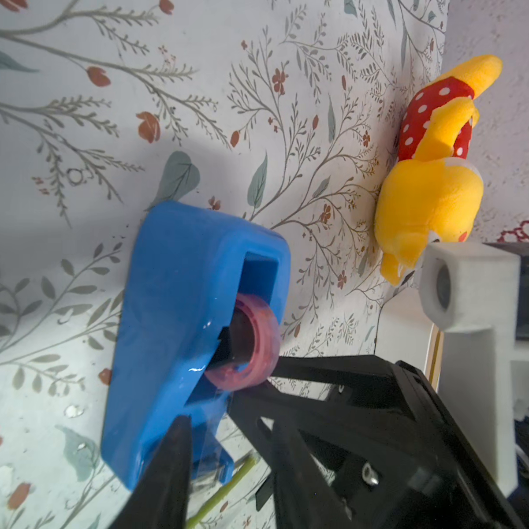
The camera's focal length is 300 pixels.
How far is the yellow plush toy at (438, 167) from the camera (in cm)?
26.4
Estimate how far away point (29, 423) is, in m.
0.114
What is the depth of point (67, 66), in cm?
10.4
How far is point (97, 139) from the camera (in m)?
0.114
